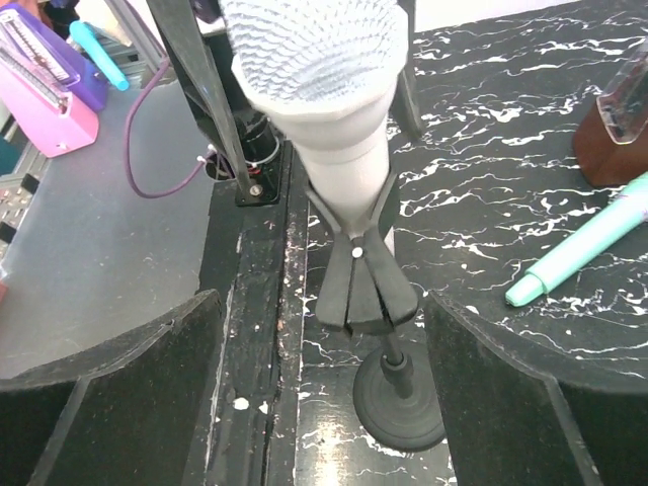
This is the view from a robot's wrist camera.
The left-right offset of the round-base stand at <406, 424> with respect to the end effector is 0.085 m to the right.
